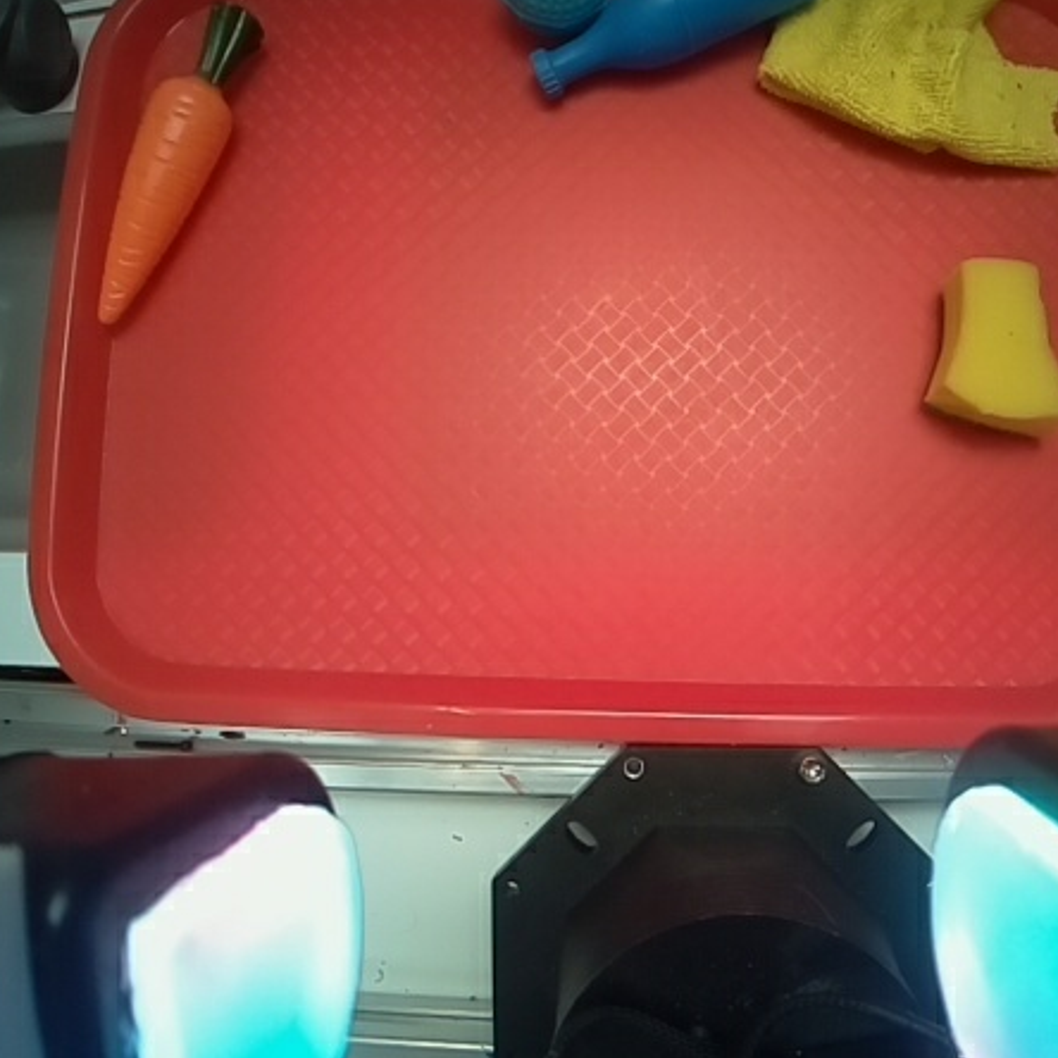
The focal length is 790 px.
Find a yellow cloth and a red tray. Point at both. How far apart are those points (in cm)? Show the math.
Yellow cloth: pixel (920, 53), depth ≈ 28.7 cm
Red tray: pixel (604, 701), depth ≈ 28.1 cm
Difference across the image ≈ 27.0 cm
Depth difference = 28.7 - 28.1 = 0.6 cm
Straight-line distance = sqrt(difference across the image^2 + depth difference^2) = sqrt(27.0^2 + 0.6^2) = 27.0 cm
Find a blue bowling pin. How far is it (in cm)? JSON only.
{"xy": [680, 5], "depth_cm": 28.0}
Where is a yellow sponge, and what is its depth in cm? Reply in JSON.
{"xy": [997, 349], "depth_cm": 27.5}
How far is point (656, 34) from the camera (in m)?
0.286
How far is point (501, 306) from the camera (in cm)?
30.3
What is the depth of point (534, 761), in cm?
29.8
